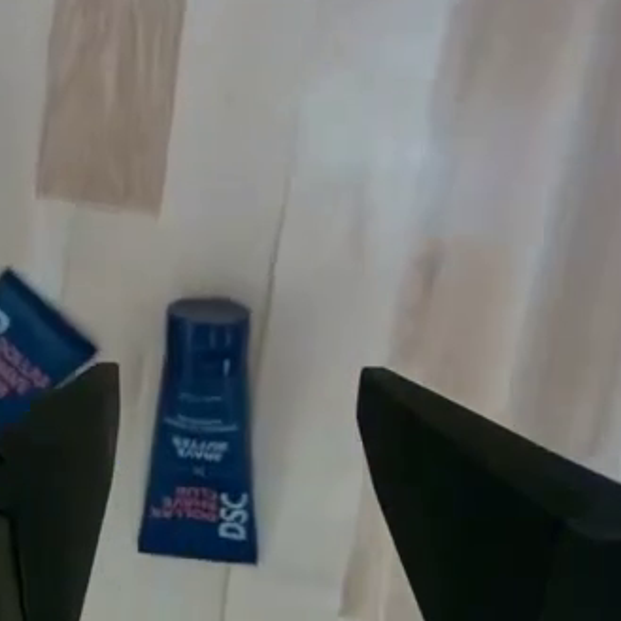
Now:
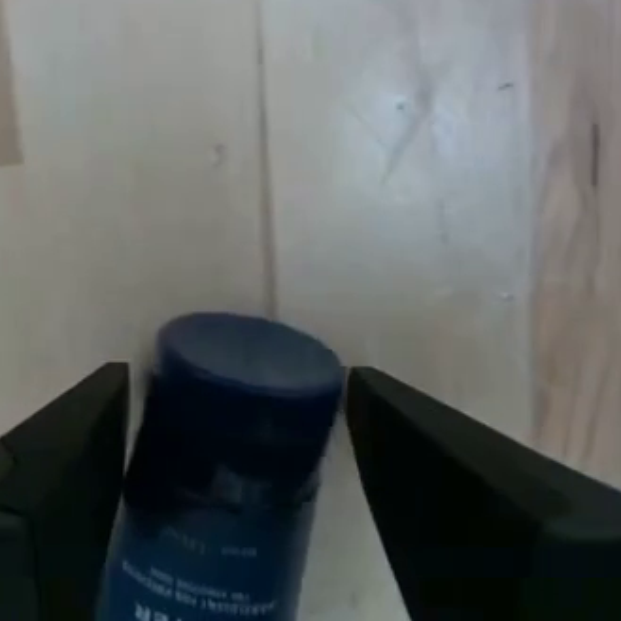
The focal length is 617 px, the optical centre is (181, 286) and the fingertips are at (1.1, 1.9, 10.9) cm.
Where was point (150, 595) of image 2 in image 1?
[178, 430]
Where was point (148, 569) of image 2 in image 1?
[176, 415]
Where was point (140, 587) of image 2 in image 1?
[173, 427]
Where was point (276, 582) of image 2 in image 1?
[234, 411]
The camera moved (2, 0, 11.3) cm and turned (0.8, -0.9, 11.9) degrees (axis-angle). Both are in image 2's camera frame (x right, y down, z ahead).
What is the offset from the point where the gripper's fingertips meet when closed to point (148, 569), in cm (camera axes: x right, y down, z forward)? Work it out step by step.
Match in image 1: (176, 415)
Lens distortion: small
Without the rotation = (176, 415) rotated by (-0.8, 0.9, -11.9) degrees = (213, 421)
Shift in y = 421 - 569 = -148 px
Pixels from centre = 421 - 286 = 135 px
Depth = (focal length * move down - pixels from centre * move ahead) / shift = (617 * 0 - 135 * 11.3) / (-148) = (0 - 1525.5) / (-148) = -1525.5 / (-148) = 10.3 cm
Right of the camera = (x - centre x) * depth / focal length = (148 - 181) * 10.3 / 617 = -0.6 cm
Down from the camera = (y - centre y) * depth / focal length = (569 - 286) * 10.3 / 617 = 4.7 cm
Offset = (right, down, depth) - fingertips = (-0.6, 4.7, 10.3) - (1.1, 1.9, 10.9) = (-1.7, 2.8, -0.6) cm
Would the fingertips close on that exact spot? no
